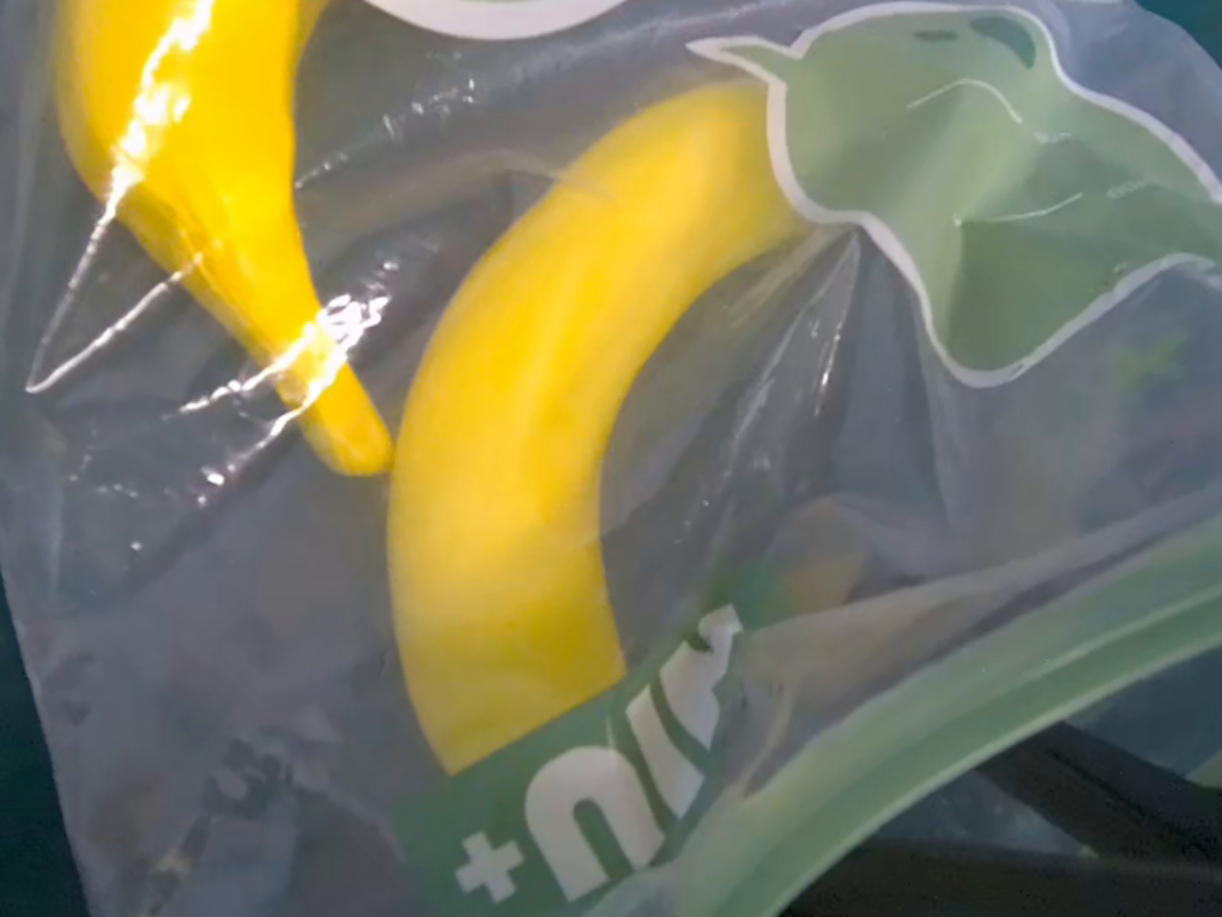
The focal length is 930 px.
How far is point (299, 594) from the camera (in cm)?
13.4
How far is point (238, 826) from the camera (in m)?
0.12
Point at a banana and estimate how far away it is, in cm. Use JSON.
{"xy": [664, 208], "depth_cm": 16.1}
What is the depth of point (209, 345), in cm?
13.5
